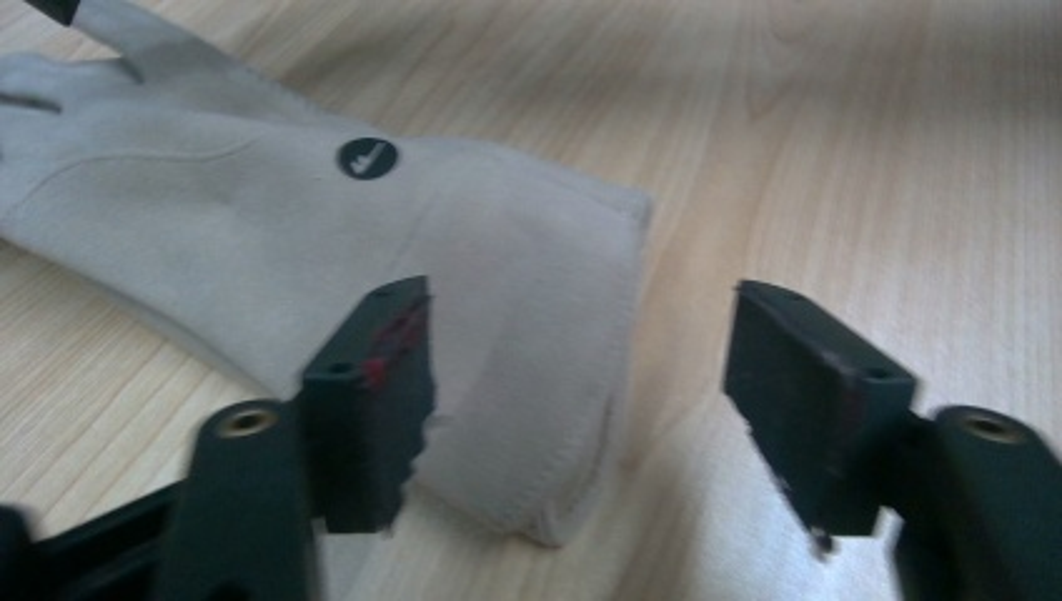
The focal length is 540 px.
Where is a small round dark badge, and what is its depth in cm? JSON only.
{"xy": [364, 148], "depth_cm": 13.3}
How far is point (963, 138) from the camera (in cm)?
16.8
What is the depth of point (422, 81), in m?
0.20
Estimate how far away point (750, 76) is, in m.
0.19
